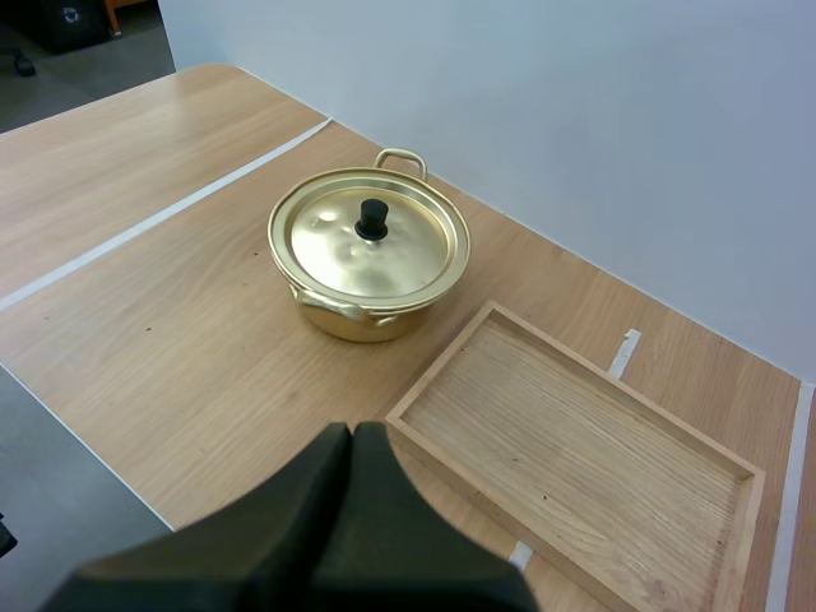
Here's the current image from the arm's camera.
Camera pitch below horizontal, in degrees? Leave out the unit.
50

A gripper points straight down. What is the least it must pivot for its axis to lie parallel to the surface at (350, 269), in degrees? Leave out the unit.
80

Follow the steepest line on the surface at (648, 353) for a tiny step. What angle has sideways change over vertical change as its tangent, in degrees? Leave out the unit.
90

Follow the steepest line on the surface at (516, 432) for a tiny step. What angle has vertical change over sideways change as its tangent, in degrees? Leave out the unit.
1

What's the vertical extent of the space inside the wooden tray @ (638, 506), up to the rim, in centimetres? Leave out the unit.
1.6

